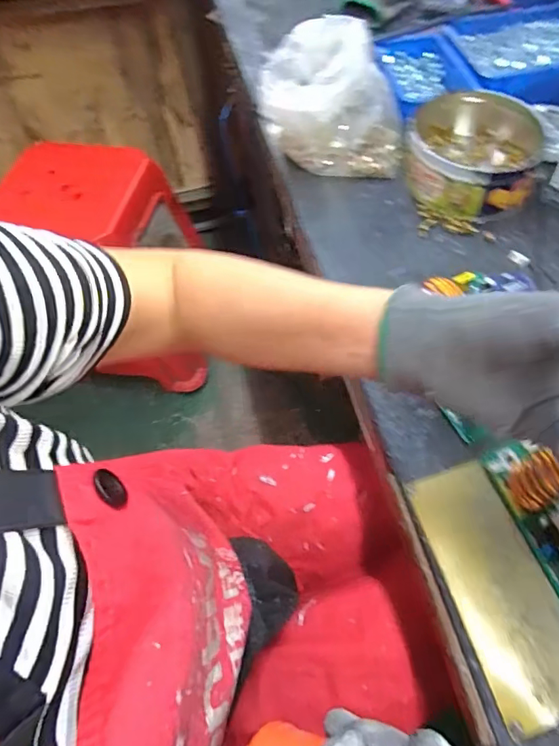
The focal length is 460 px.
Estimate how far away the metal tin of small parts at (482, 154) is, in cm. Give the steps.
Edge pixels: (473, 90), (473, 233)
Physical size ≈ 16.2 cm
Apparent size = 233 - 90 = 143 px
Distance from the camera = focal length × physical size / apparent size = 460 × 16.2 / 143 = 52.1 cm
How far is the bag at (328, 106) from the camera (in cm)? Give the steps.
Edge pixels: (334, 14), (332, 177)
Physical size ≈ 19.4 cm
Apparent size = √((334 - 332)² + (177 - 14)²) = 163 px
Distance from the camera = focal length × physical size / apparent size = 460 × 19.4 / 163 = 54.7 cm
